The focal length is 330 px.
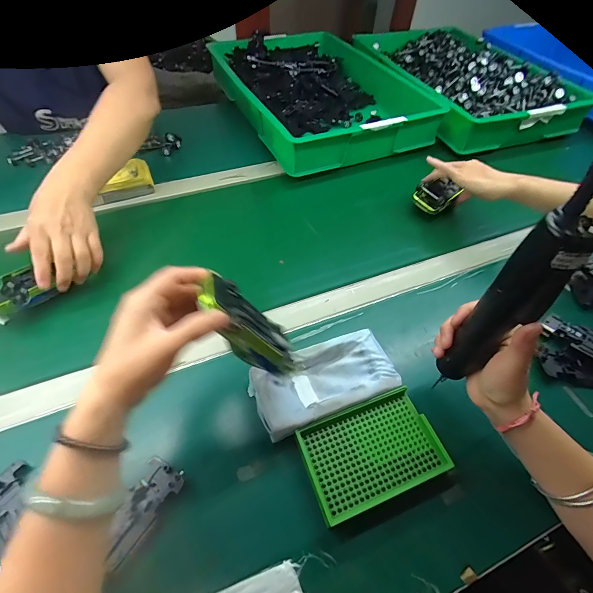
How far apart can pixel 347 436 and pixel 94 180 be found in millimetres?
490

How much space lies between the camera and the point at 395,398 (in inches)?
14.90

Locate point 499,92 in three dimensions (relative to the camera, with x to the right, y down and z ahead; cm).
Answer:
(47.2, -47.4, 76.9)

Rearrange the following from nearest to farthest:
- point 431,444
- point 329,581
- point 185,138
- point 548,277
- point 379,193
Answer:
1. point 548,277
2. point 329,581
3. point 431,444
4. point 379,193
5. point 185,138

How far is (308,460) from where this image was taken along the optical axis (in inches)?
13.13

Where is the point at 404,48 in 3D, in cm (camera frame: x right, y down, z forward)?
(34.1, -78.1, 104.2)

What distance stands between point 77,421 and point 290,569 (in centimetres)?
22.5

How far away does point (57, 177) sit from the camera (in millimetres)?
449

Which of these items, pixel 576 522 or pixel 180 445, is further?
pixel 180 445

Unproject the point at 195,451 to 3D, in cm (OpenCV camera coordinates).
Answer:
(-14.1, 21.6, 46.2)

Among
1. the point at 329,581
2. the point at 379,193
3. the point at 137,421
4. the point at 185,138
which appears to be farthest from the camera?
the point at 185,138

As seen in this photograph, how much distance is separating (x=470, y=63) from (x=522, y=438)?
0.94 meters

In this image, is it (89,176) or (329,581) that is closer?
(329,581)

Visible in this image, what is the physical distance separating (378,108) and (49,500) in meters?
0.97

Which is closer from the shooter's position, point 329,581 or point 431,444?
point 329,581

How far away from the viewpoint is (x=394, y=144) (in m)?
0.69

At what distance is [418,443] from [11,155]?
33.57 inches

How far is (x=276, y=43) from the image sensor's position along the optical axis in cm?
91.9

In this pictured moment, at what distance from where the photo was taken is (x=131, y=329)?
10.04 inches

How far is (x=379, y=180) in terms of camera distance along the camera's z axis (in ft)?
1.97

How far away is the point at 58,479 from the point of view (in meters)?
0.22

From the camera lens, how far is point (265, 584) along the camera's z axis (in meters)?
0.29

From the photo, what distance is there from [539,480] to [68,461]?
40.6 centimetres
